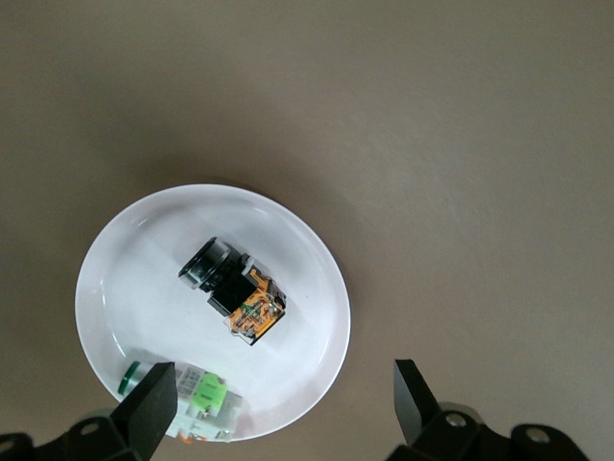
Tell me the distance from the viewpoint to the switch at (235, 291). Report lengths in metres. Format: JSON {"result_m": 0.230}
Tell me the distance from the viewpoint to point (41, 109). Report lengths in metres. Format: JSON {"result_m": 0.237}
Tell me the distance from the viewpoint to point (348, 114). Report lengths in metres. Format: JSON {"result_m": 0.237}
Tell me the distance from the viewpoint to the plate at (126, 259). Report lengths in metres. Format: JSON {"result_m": 0.254}
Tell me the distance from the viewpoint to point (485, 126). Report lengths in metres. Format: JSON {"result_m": 0.238}
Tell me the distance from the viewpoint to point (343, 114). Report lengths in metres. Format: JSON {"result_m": 0.237}
